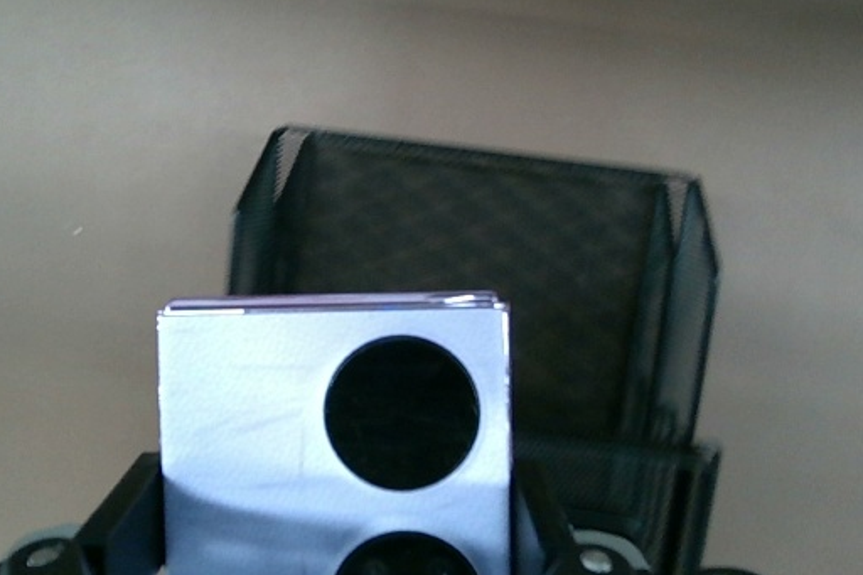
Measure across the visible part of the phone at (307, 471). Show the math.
True span ≈ 7.3 cm
Endpoints: (164, 475), (510, 467)
Span in pixels = √((510 − 164)² + (475 − 467)²) = 346 px
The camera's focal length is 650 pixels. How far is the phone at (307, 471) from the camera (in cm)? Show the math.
Depth = focal length × true span / span in pixels = 650 × 7.3 / 346 = 13.7 cm
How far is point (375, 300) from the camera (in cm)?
14.0
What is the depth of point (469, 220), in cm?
44.6
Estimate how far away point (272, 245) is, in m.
0.394
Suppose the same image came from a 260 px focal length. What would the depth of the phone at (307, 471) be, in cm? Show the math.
Depth = focal length × true span / span in pixels = 260 × 7.3 / 346 = 5.5 cm
